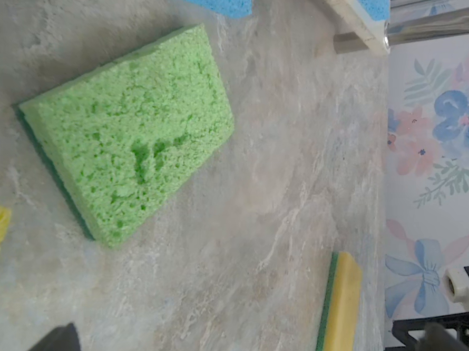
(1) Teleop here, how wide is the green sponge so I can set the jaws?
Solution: 2.8 inches
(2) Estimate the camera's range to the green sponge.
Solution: 6.9 inches
